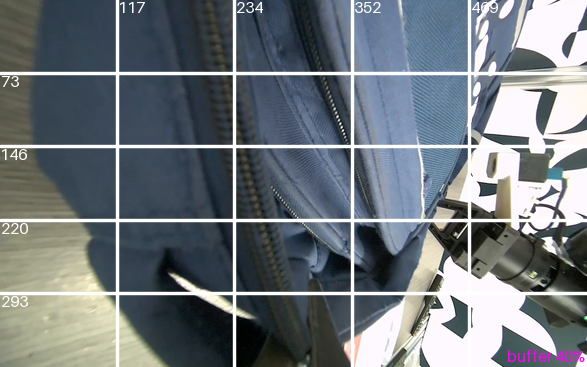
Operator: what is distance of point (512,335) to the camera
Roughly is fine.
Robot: 560 millimetres
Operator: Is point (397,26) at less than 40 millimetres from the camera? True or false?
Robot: false
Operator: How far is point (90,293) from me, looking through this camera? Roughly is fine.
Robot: 96 millimetres
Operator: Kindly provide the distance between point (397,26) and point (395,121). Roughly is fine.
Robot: 34 millimetres
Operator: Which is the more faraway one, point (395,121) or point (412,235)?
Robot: point (412,235)
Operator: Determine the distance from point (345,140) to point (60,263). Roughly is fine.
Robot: 131 millimetres
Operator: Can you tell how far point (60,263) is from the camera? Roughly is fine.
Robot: 87 millimetres
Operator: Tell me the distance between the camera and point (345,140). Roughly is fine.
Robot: 88 millimetres
